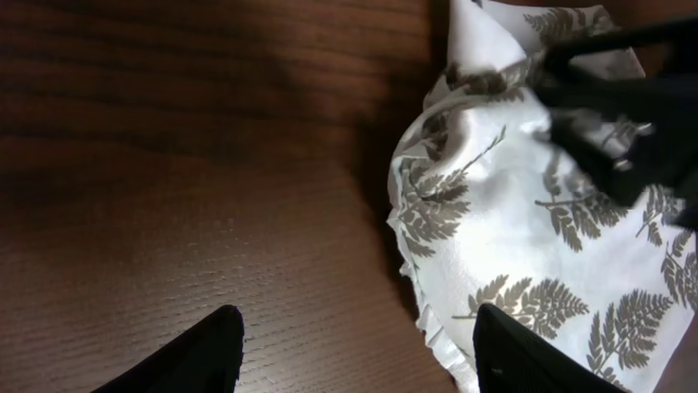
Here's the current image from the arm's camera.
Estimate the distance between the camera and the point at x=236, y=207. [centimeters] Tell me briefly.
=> Around 15.8 centimetres.
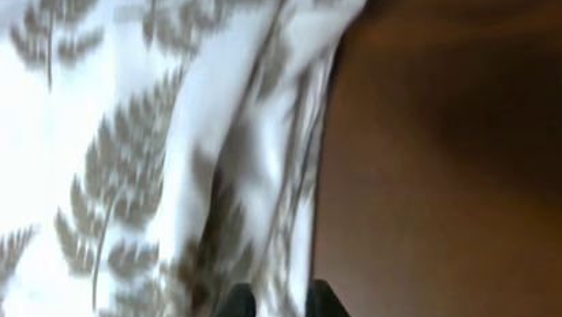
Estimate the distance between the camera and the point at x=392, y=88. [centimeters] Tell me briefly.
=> Around 21.3 centimetres.
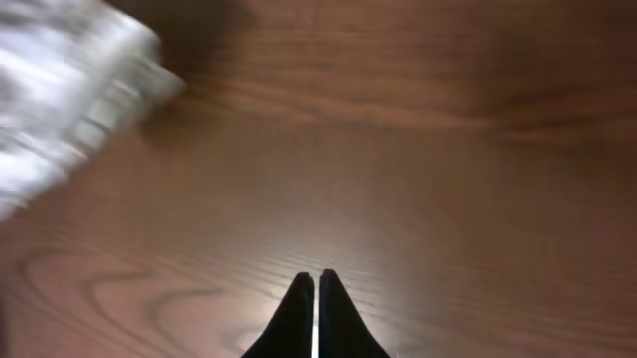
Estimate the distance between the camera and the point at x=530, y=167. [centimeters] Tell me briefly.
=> Around 25.4 centimetres.
